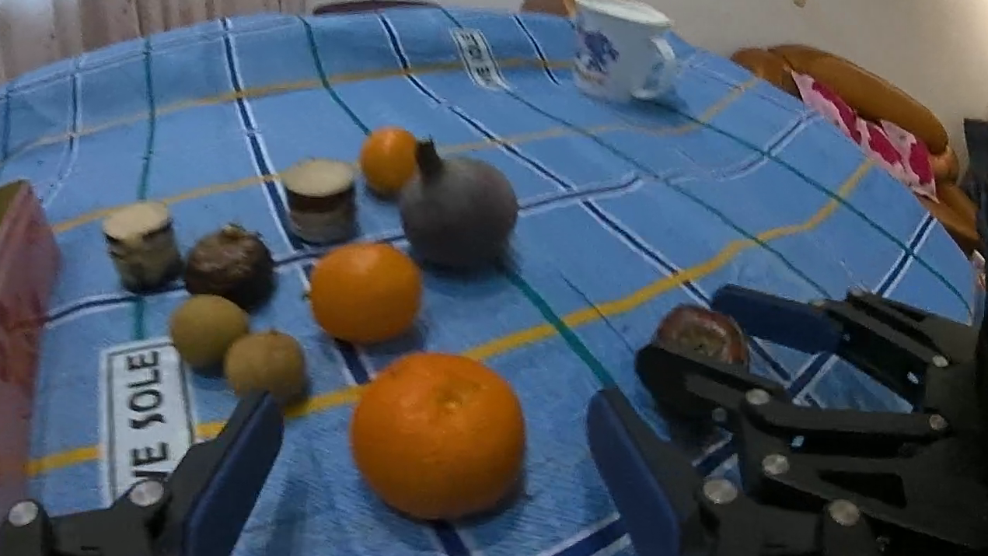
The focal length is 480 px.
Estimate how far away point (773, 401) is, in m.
0.101
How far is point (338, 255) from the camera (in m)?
0.163
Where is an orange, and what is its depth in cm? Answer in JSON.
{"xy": [436, 424], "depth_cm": 10.9}
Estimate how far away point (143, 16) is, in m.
1.110
